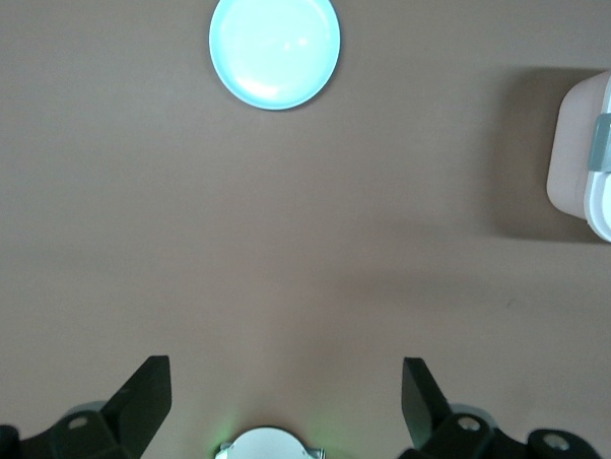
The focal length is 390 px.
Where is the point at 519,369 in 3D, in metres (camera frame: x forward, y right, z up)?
(0.663, 0.366, -0.239)

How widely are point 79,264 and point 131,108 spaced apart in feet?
0.89

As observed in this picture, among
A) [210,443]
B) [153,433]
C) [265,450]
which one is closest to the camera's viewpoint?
[153,433]

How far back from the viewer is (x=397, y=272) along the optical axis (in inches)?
25.01

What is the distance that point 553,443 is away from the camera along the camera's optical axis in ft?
0.31

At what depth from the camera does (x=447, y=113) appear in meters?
0.58

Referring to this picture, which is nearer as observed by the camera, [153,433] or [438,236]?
[153,433]

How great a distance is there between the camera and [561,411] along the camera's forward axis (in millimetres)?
676

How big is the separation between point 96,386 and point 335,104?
2.068ft

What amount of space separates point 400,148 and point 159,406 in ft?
1.74

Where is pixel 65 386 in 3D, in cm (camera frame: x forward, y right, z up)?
(69.4, -42.4, -27.7)

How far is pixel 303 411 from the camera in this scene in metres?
0.69

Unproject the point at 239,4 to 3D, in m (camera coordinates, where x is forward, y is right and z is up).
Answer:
(0.556, -0.094, 0.319)

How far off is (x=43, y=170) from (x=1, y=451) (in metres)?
0.64

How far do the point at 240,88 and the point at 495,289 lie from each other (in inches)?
20.15

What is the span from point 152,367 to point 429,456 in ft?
0.32

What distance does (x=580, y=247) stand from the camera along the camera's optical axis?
2.025 feet

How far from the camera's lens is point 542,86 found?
57.2 cm

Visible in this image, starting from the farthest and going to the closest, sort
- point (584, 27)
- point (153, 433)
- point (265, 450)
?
point (265, 450)
point (584, 27)
point (153, 433)

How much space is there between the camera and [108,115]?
23.66 inches

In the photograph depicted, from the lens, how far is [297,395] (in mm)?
685

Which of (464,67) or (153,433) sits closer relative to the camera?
(153,433)
